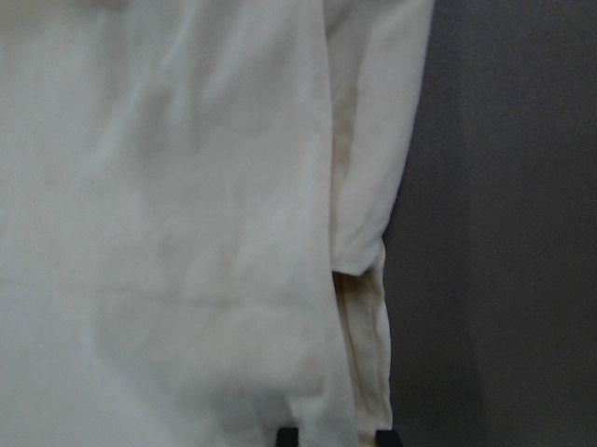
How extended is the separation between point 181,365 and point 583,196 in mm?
152

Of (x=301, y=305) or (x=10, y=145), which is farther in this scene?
(x=10, y=145)

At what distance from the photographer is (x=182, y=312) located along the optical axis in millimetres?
165

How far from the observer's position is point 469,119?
144mm

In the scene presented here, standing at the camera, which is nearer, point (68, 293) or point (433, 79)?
point (433, 79)

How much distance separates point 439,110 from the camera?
14.6cm

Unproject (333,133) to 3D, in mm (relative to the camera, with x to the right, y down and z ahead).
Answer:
(12, -31, 151)

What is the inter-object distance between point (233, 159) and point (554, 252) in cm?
11.5

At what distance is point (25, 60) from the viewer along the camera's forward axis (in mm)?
170

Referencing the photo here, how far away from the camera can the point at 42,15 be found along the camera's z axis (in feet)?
0.536

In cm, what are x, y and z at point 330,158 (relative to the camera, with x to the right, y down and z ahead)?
(1.1, -2.2, 15.1)

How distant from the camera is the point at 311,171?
0.153 m

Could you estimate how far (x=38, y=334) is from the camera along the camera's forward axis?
0.183m

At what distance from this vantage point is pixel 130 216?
0.556 feet

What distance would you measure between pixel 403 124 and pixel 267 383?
0.102 meters

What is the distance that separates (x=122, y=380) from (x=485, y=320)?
0.141 meters

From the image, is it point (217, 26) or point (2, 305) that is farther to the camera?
point (2, 305)

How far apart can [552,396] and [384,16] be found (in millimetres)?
141

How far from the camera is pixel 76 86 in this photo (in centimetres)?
16.8

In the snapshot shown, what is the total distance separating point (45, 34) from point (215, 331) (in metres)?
0.131

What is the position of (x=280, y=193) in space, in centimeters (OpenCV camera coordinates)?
(-0.7, -1.1, 15.7)
